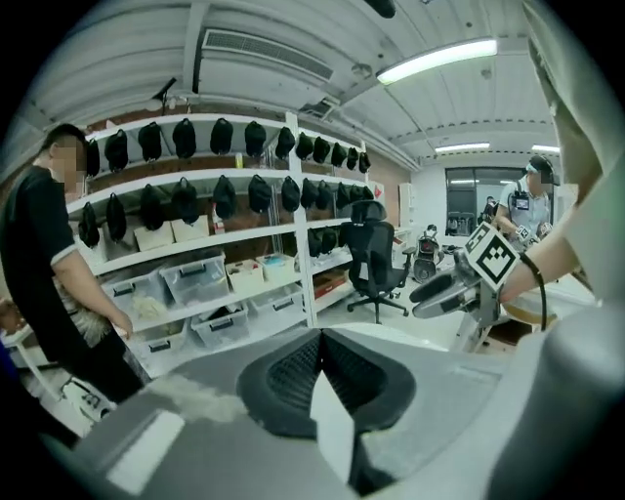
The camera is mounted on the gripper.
**Estimate the true distance between point (274, 273) and point (420, 172).**
495.0 centimeters

**Does point (420, 172) or point (213, 182) sit farther from the camera?**
point (420, 172)

**Is the distance from the camera to point (256, 276) smaller than the distance from the camera to point (229, 251)? True or false?**
true

**If I'm looking through this camera, how far away is point (230, 310)?**
106.9 centimeters

**At what distance from the camera does point (297, 306) appear?**
122.7 centimeters

**depth from camera for point (274, 273)**
112.2 centimeters

**Estimate, in the real 3D scene, the distance from point (297, 306) to point (230, 310).**
55.7 centimeters

